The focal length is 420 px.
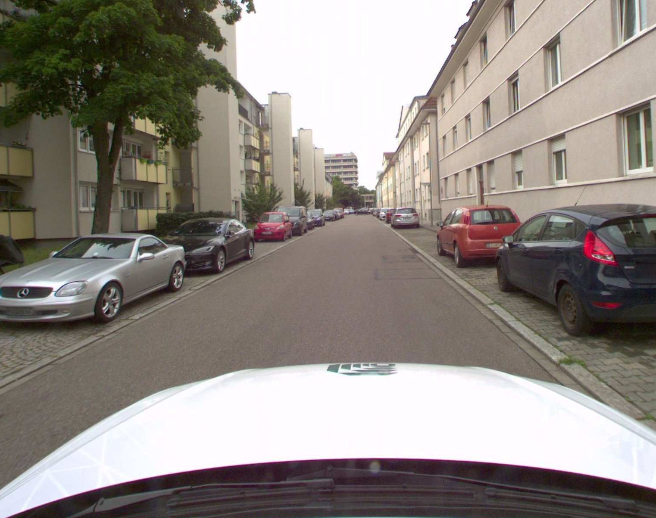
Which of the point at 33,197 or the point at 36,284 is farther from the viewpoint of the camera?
the point at 33,197

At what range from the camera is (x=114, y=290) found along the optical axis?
23.2 feet

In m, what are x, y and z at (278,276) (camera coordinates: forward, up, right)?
(10.22, -0.38, -1.15)

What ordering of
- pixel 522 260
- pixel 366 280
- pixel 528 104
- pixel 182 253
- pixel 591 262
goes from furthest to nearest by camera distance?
pixel 528 104
pixel 182 253
pixel 366 280
pixel 522 260
pixel 591 262

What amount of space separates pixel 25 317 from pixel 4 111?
1300 centimetres

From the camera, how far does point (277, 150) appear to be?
51.9m

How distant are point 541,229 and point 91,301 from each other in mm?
6573

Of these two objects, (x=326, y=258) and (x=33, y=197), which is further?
(x=33, y=197)

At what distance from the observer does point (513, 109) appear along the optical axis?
1596cm

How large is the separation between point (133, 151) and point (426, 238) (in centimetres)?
1892

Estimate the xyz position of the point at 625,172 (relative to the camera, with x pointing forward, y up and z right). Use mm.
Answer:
(9286, 1994, 7074)

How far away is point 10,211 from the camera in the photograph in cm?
1855

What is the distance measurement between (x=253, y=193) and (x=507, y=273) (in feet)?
113

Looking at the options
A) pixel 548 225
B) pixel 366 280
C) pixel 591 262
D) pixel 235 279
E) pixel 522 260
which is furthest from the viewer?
pixel 235 279

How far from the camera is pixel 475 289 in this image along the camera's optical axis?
7.55 meters

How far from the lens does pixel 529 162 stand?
47.3 ft

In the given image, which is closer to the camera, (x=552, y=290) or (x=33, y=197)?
(x=552, y=290)

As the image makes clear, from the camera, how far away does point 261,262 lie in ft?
44.4

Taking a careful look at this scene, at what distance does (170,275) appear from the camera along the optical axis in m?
9.01

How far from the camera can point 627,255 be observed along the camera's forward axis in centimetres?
416

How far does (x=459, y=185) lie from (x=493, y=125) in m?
7.68

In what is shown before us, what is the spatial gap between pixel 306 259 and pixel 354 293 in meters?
5.88

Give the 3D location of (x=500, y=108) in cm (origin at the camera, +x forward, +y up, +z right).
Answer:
(1701, 641, 749)
